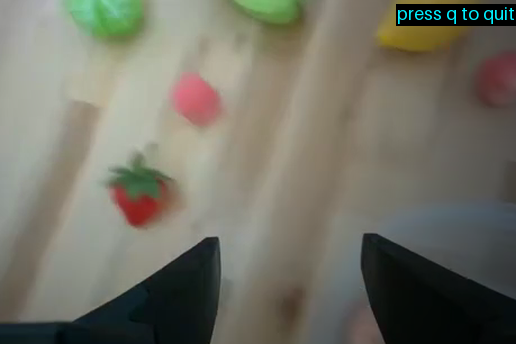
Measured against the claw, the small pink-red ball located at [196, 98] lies left.
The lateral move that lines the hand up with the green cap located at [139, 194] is 7.9 cm to the left.
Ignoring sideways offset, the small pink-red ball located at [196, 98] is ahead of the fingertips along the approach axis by 13.8 cm.
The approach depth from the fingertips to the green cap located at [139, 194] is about 10.2 cm.
